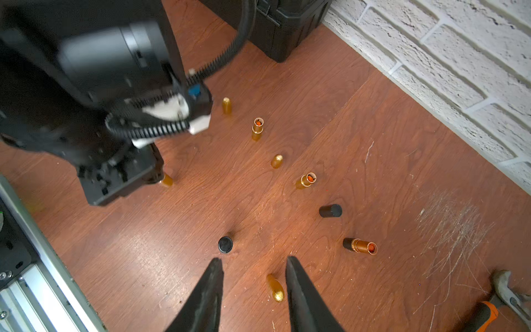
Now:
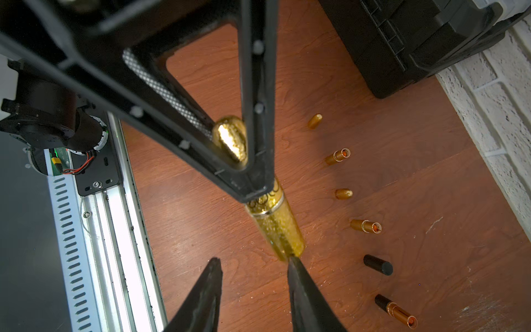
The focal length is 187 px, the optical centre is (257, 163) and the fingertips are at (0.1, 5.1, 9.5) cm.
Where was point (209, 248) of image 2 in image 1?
[163, 279]
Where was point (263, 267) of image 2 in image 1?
[226, 269]
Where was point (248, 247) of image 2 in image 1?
[204, 257]
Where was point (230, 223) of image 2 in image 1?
[177, 242]
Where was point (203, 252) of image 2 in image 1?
[158, 286]
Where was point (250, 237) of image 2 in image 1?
[203, 246]
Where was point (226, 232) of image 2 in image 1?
[175, 254]
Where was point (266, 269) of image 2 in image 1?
[230, 270]
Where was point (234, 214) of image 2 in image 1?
[178, 231]
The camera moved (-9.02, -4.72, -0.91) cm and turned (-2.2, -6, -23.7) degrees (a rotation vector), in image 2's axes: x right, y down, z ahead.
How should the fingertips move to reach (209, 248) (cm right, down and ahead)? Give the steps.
In image 1: (163, 279)
Lens distortion: small
With the camera's turn undone = (163, 279) rotated by (2.2, 6, 23.7) degrees = (154, 224)
Shift in x = 154 − 209 = -55 px
Pixels from centre = 154 − 257 = -103 px
Depth = (focal length × move right − pixels from centre × move ahead) ÷ shift = (187 × (-9.02) − (-103) × (-0.91)) ÷ (-55) = (-1686.74 − 93.73) ÷ (-55) = -1780.47 ÷ (-55) = 32.4 cm
Right of the camera ≈ -8.3 cm
Down from the camera ≈ 13.8 cm
From the fingertips = (right, down, depth) − fingertips = (-8.3, 13.8, 32.4) − (0.1, 5.1, 9.5) = (-8.4, 8.7, 22.9) cm
If I closed now, would that point be between the fingertips? no
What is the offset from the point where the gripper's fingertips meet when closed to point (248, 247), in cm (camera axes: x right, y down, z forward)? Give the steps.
In image 1: (204, 257)
Lens distortion: small
With the camera's turn undone = (204, 257) rotated by (2.2, 6, 23.7) degrees = (195, 222)
Shift in x = 195 − 248 = -53 px
Pixels from centre = 195 − 257 = -62 px
Depth = (focal length × move right − pixels from centre × move ahead) ÷ shift = (187 × (-9.02) − (-62) × (-0.91)) ÷ (-53) = (-1686.74 − 56.42) ÷ (-53) = -1743.16 ÷ (-53) = 32.9 cm
Right of the camera ≈ -1.5 cm
Down from the camera ≈ 13.9 cm
From the fingertips = (right, down, depth) − fingertips = (-1.5, 13.9, 32.9) − (0.1, 5.1, 9.5) = (-1.6, 8.8, 23.4) cm
If I closed now, would that point be between the fingertips? no
